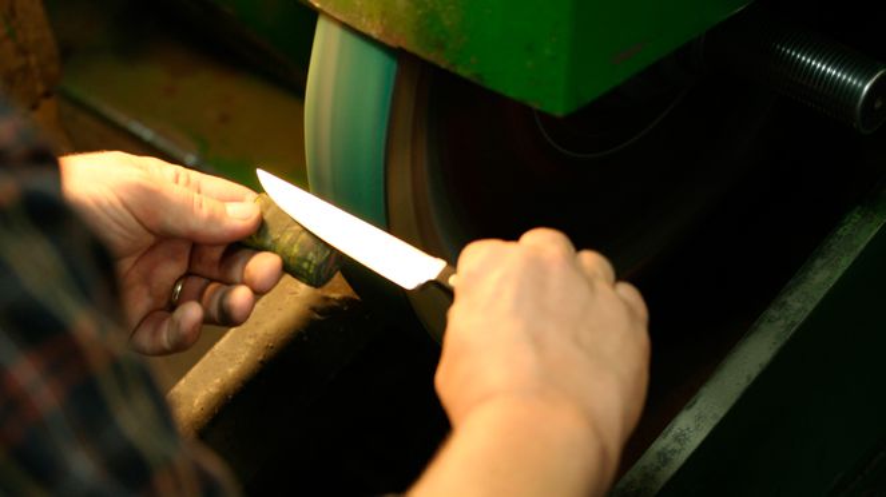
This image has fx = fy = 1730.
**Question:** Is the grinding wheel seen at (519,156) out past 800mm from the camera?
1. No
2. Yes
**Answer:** 2

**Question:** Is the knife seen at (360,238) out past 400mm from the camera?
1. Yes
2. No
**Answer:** 1

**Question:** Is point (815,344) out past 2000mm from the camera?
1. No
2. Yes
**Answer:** 1

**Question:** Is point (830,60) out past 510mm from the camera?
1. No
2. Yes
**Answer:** 2

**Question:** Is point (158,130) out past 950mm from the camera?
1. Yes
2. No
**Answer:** 1

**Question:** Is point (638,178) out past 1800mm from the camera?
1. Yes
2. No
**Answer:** 2

